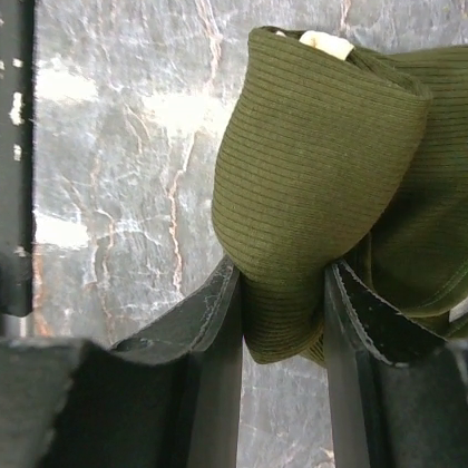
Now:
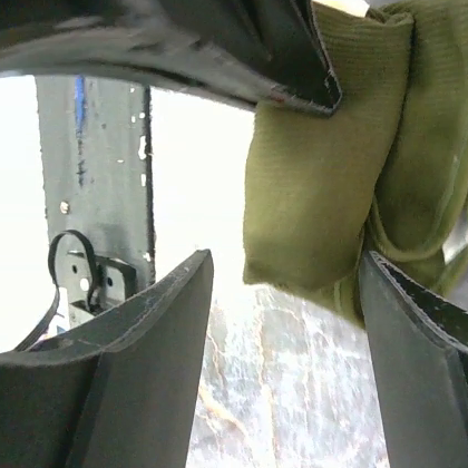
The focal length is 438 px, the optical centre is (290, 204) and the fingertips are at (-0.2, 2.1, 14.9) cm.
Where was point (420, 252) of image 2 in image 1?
[418, 312]
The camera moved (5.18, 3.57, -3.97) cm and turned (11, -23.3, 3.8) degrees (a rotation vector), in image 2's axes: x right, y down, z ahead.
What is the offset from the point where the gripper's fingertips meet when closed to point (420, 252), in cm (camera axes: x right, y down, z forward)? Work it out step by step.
In image 1: (418, 312)
Lens distortion: small
With the camera's turn undone = (418, 312) rotated by (-11, 23.3, -3.8) degrees = (689, 432)
Shift in x = 689 - 420 = 269 px
Pixels from centre = 689 - 290 = 399 px
Depth = (focal length * move right - pixels from centre * move ahead) / shift = (438 * 5.18 - 399 * (-3.97)) / 269 = (2268.84 - (-1584.03)) / 269 = 3852.87 / 269 = 14.3 cm
Right of the camera = (x - centre x) * depth / focal length = (420 - 290) * 14.3 / 438 = 4.2 cm
Down from the camera = (y - centre y) * depth / focal length = (252 - 204) * 14.3 / 438 = 1.6 cm
Offset = (right, down, depth) - fingertips = (4.2, 1.6, 14.3) - (-0.2, 2.1, 14.9) = (4.4, -0.5, -0.6) cm
Would closing now pinch that exact spot? maybe
